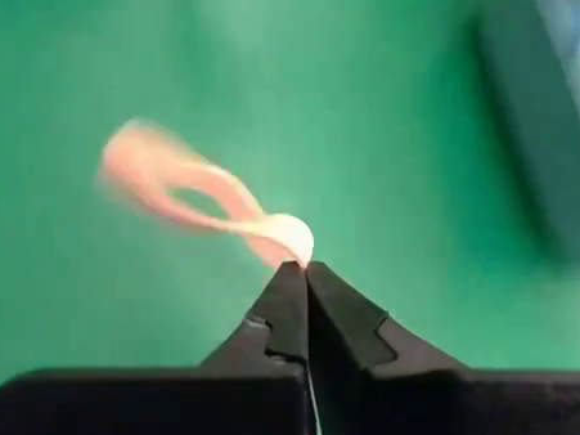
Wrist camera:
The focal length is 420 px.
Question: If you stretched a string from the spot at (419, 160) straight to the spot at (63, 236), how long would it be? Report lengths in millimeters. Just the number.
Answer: 256

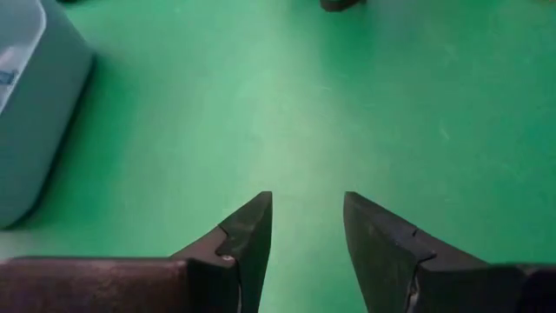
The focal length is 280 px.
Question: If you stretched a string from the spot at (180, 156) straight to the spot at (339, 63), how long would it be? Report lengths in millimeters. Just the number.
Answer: 190

